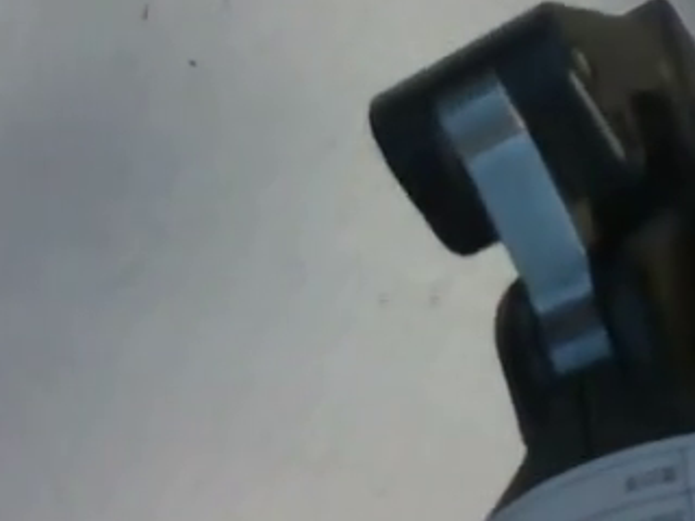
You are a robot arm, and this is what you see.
What distance is the spot at (389,309) from the camera at? (in inches)
The camera is 17 inches from the spot at (389,309).
Report the depth value at the spot at (161,305). (in inches)
The depth is 16 inches.
how far between the spot at (509,417) and the spot at (259,415)
(in inches)
The distance is about 3 inches.
How far off is the spot at (389,309) from the spot at (261,200)? (in inches)
Roughly 2 inches in a straight line.
Tell me the distance from the viewpoint to the spot at (137,483). (in inches)
I'd say 17 inches.
